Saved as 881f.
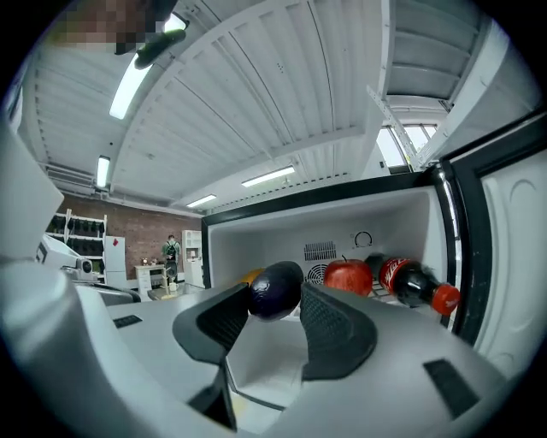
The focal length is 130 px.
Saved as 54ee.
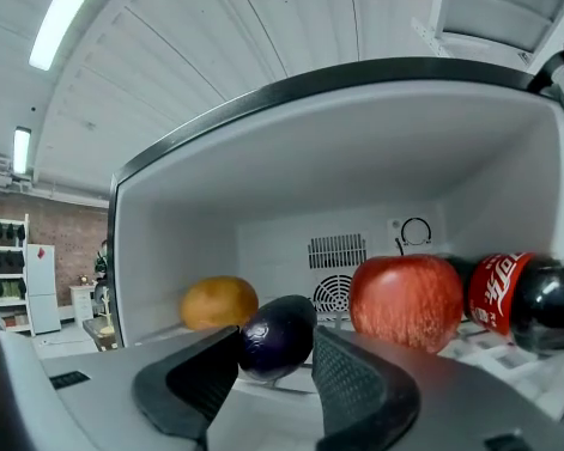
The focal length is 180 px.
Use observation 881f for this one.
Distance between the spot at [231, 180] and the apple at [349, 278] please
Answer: My estimate is 315 cm.
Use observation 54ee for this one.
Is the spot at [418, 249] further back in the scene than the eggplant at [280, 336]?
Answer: yep
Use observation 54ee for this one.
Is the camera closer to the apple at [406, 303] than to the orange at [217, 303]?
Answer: yep
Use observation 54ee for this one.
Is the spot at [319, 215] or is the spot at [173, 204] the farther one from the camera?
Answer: The spot at [319, 215] is further.
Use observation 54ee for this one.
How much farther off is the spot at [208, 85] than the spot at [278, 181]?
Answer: Roughly 136 cm farther from the camera.
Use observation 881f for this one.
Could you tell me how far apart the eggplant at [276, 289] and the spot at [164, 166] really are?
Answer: I get 329 cm.
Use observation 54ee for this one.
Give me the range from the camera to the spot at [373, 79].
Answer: Its depth is about 7 cm.
